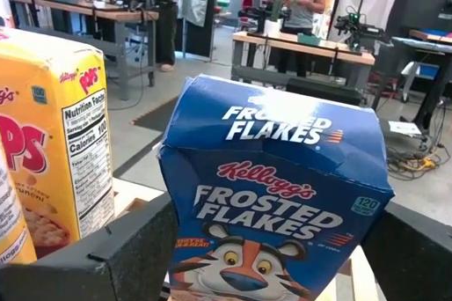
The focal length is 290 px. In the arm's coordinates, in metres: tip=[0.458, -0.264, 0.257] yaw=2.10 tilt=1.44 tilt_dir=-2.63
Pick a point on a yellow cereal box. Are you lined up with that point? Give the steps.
Yellow cereal box: at (41, 69)
Where the gripper would land, going straight down: (274, 204)
Gap right in the image ≈ -0.099 m
Gap up in the image ≈ 0.033 m
Image right, in the arm's axes = (cos(yaw), sin(yaw)) = (cos(2.10), sin(2.10)) = (-0.505, 0.863)
Image up, in the arm's axes = (-sin(yaw), cos(yaw)) = (-0.863, -0.505)
Move = gap right × image right + gap up × image up = -0.099 × (-0.505, 0.863) + 0.033 × (-0.863, -0.505) = (0.022, -0.102) m
Target = tip + move = (0.458, -0.264) + (0.022, -0.102) = (0.480, -0.366) m
Distance to move = √(0.022² + (-0.102)²) = 0.104 m
Lined up (within 0.02 m)? 0.104 ≥ 0.02, so no
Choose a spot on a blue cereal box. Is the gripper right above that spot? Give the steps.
Blue cereal box: at (272, 154)
Where the gripper would land, going straight down: (274, 204)
Gap right in the image ≈ -0.006 m
Gap up in the image ≈ -0.018 m, ignoring height (the point only appears above the landing spot because of the viewpoint)
Image right, in the arm's axes = (cos(yaw), sin(yaw)) = (cos(2.10), sin(2.10)) = (-0.505, 0.863)
Image up, in the arm's axes = (-sin(yaw), cos(yaw)) = (-0.863, -0.505)
Move = gap right × image right + gap up × image up = -0.006 × (-0.505, 0.863) + (-0.018) × (-0.863, -0.505) = (0.019, 0.004) m
Target = tip + move = (0.458, -0.264) + (0.019, 0.004) = (0.477, -0.260) m
Distance to move = √(0.019² + 0.004²) = 0.019 m
Lined up (within 0.02 m)? 0.019 < 0.02, so yes
